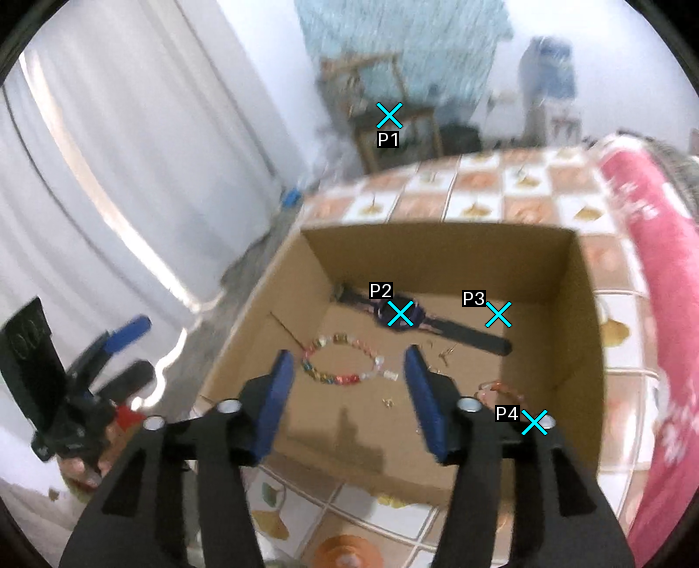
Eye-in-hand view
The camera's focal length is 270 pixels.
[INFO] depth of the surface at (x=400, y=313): 303 millimetres.
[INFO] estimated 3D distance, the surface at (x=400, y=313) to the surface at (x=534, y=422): 242 millimetres.
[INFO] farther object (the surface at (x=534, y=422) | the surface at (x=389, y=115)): The surface at (x=389, y=115).
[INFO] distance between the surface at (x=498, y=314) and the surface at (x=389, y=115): 1188 millimetres.
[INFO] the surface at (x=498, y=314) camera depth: 268 millimetres.
